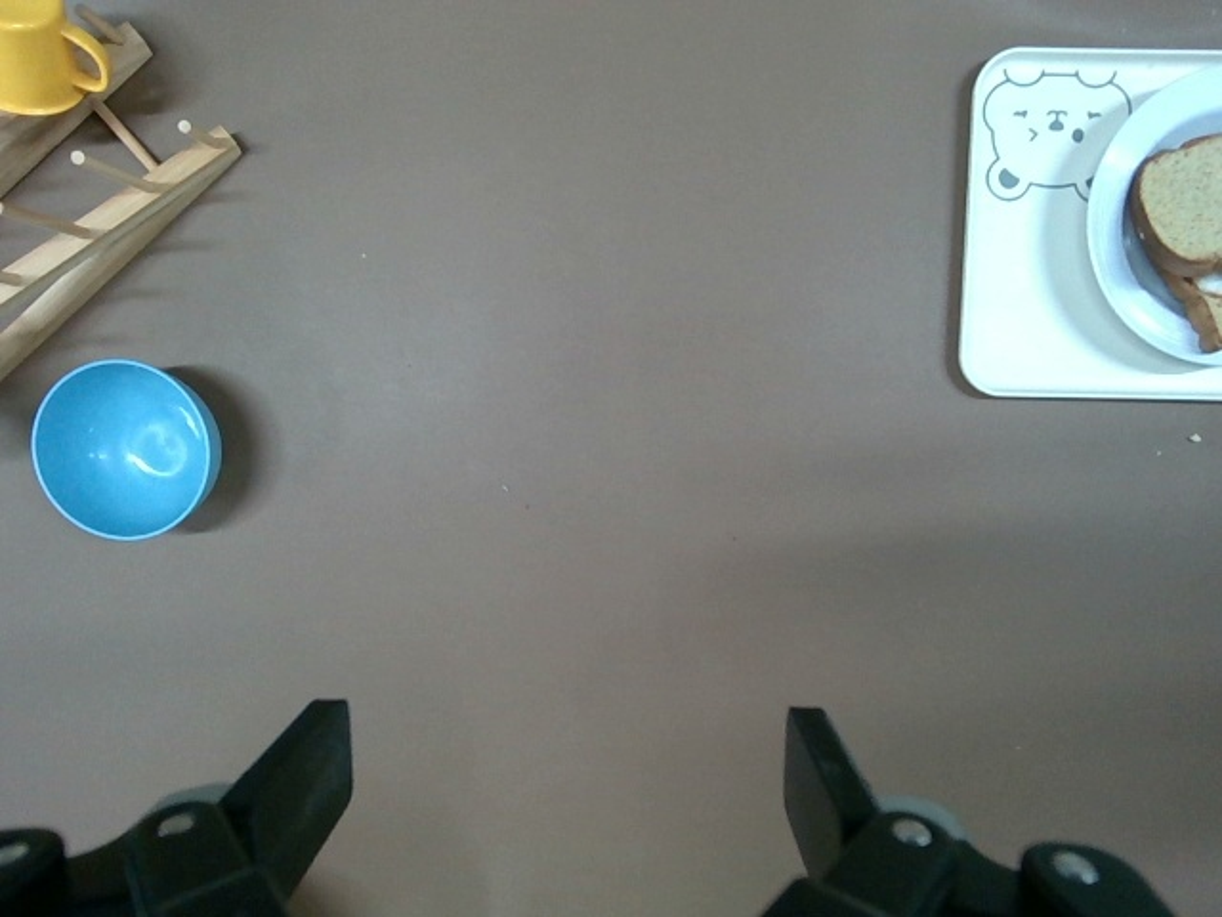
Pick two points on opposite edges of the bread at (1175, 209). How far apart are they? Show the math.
True size ≈ 9.7 cm
Edges: (1175, 149), (1175, 276)
Size in the image = 276 - 149 = 127 px
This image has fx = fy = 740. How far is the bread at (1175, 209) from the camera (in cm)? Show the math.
Depth = focal length * true size / size in the image = 740 * 9.7 / 127 = 56.5 cm
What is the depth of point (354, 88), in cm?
57.6
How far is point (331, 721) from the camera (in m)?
0.140
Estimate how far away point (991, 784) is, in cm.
61.9
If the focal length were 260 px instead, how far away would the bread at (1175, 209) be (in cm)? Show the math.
Depth = focal length * true size / size in the image = 260 * 9.7 / 127 = 19.9 cm
